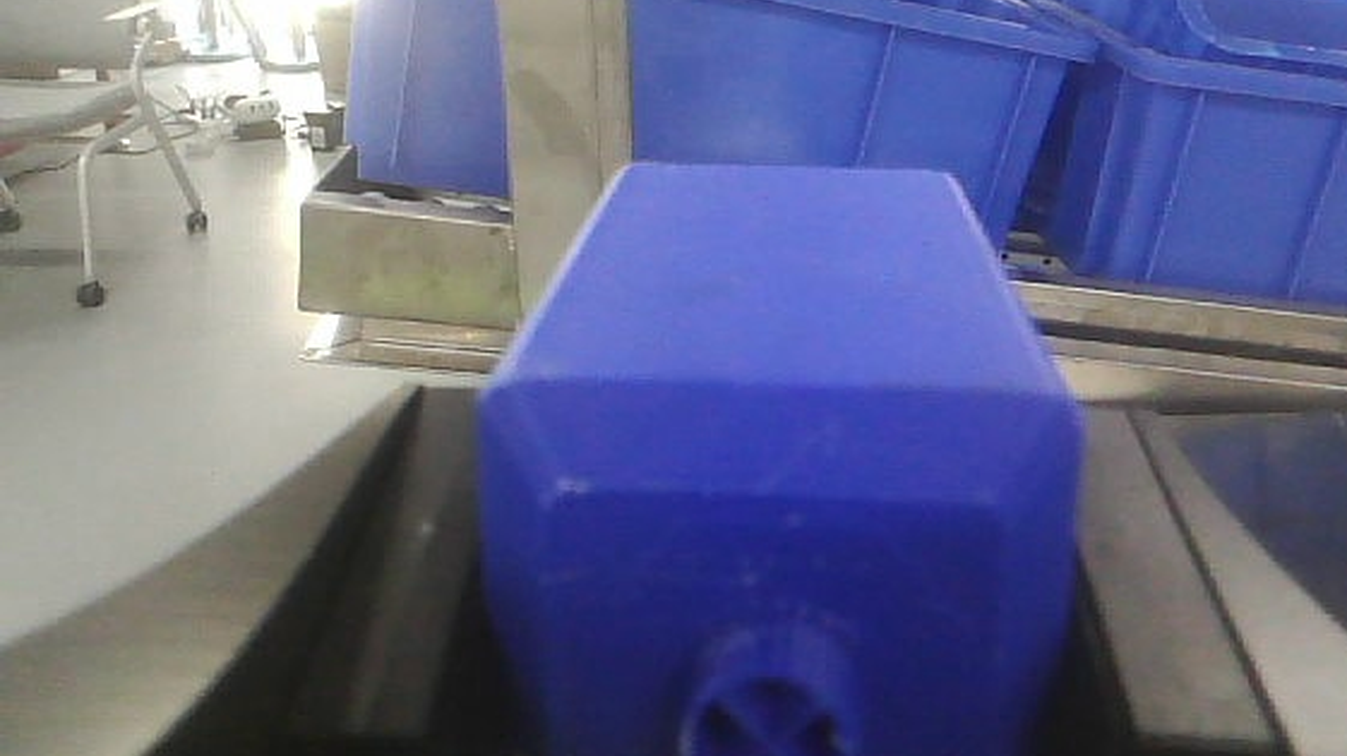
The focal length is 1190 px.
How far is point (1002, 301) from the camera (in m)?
0.095
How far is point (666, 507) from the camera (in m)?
0.077
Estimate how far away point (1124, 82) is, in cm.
73.0
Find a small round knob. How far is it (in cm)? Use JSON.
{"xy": [771, 730], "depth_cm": 7.9}
